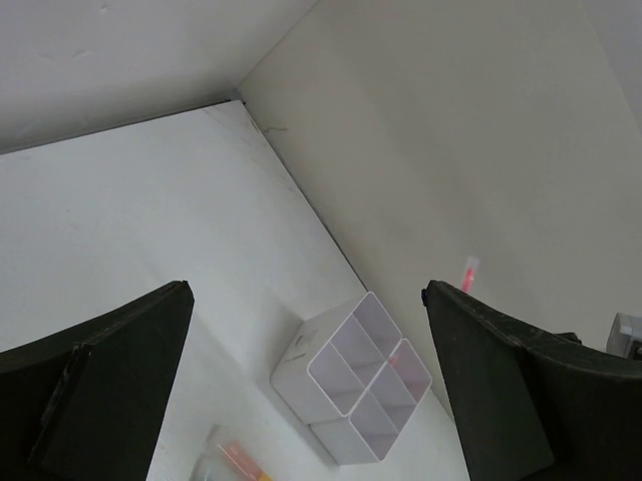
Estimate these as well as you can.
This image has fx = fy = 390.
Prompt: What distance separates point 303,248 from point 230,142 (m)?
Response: roughly 0.230 meters

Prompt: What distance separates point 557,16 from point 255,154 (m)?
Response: roughly 0.529 meters

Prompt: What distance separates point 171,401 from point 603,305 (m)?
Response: roughly 0.761 meters

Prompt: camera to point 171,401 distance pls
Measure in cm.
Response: roughly 41.6 centimeters

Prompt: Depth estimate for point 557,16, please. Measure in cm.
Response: roughly 57.6 centimeters

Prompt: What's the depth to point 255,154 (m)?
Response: roughly 0.737 meters

